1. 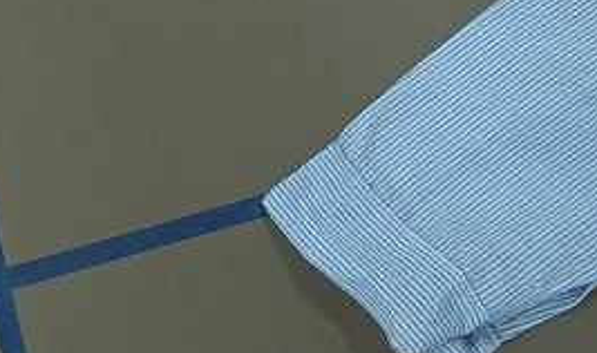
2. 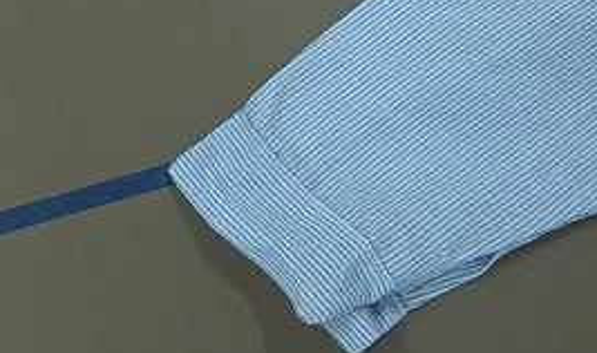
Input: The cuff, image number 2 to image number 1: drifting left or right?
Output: right
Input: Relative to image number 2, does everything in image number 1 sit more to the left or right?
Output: right
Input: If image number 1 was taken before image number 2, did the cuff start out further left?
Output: no
